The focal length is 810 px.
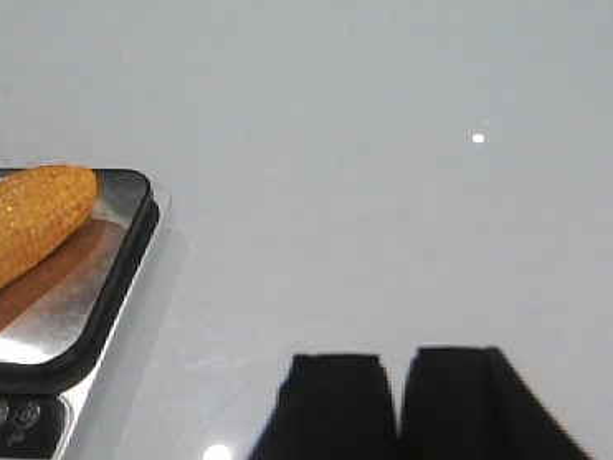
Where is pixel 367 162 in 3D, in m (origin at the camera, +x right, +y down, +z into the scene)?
(0.040, -0.043, 0.524)

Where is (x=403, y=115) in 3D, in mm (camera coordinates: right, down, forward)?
(68, -80, 561)

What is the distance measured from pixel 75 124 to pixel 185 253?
0.566 ft

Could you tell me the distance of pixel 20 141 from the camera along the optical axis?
586 millimetres

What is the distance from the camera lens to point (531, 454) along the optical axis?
86 millimetres

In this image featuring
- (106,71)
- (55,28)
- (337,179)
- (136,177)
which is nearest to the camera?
(136,177)

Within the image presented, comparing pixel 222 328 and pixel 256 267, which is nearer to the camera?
pixel 222 328

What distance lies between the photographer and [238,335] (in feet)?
1.41

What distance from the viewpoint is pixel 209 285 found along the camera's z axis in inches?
18.08

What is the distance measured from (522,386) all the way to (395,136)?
452mm

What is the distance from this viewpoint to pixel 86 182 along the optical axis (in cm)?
44.2

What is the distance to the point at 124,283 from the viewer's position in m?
0.43

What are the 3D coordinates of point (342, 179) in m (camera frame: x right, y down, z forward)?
(0.023, -0.032, 0.516)

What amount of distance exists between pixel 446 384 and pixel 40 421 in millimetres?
313

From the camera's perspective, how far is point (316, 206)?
500 millimetres

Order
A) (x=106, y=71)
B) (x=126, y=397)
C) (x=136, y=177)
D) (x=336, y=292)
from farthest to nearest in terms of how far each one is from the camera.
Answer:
(x=106, y=71)
(x=136, y=177)
(x=336, y=292)
(x=126, y=397)

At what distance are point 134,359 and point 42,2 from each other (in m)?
0.45

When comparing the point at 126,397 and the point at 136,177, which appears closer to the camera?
the point at 126,397

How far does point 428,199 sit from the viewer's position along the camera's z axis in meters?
0.49

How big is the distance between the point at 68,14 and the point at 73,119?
17.7 cm

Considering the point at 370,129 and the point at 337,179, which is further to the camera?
the point at 370,129

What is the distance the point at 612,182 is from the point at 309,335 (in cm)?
21.1

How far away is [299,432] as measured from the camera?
9.2cm
